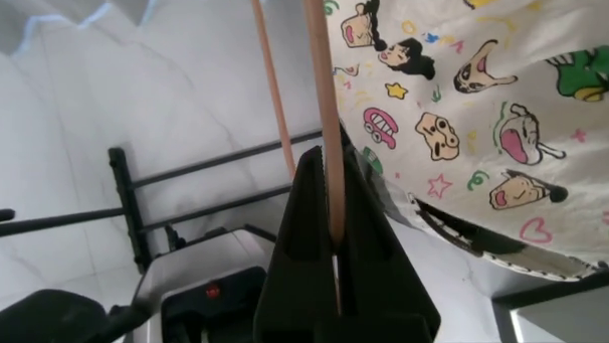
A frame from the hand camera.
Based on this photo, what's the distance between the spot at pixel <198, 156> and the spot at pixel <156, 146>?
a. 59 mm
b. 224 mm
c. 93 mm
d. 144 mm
d
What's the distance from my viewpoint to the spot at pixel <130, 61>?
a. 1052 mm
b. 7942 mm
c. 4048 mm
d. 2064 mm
a
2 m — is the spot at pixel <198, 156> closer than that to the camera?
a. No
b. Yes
b
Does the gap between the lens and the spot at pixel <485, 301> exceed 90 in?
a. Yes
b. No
b
